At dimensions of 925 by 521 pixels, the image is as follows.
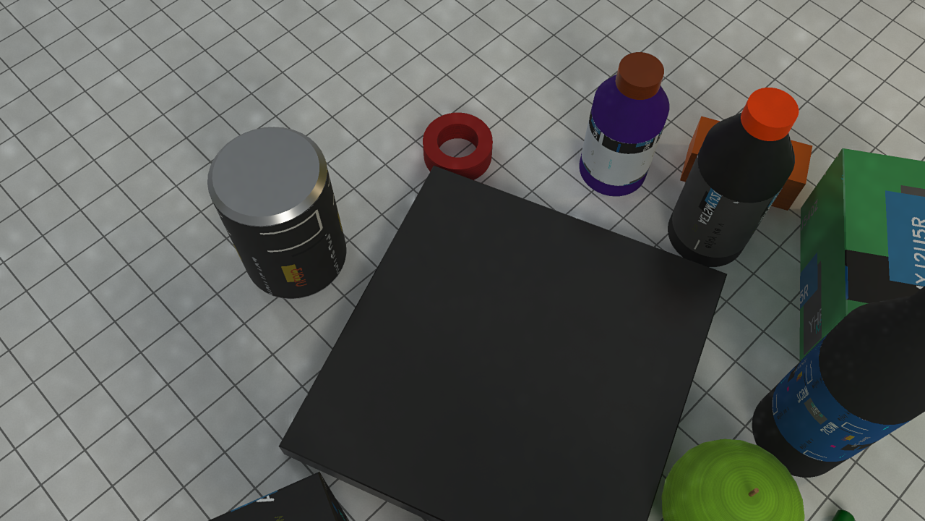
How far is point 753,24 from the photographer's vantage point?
2.346 ft

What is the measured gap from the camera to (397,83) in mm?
682

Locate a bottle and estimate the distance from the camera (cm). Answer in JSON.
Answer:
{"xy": [735, 179], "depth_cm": 51.1}

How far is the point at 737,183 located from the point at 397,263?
0.23m

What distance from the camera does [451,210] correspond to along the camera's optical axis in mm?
600

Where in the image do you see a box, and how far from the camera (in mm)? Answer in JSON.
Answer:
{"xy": [509, 365], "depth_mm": 544}

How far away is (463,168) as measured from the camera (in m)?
0.62

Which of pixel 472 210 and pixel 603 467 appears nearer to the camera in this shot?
pixel 603 467

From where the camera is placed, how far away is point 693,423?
54.7cm

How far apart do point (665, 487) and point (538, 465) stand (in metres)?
0.08

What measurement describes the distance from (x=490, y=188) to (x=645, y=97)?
131 mm

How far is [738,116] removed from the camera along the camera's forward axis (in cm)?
50.9

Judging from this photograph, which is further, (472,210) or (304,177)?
(472,210)

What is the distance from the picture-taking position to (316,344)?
573 millimetres

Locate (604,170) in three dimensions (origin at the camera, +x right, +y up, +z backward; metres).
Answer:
(0.105, 0.066, -0.606)

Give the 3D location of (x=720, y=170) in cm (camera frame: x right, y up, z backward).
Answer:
(16.1, 5.6, -51.5)

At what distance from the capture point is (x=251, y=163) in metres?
0.51

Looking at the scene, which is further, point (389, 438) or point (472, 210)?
point (472, 210)

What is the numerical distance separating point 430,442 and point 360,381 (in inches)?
2.42
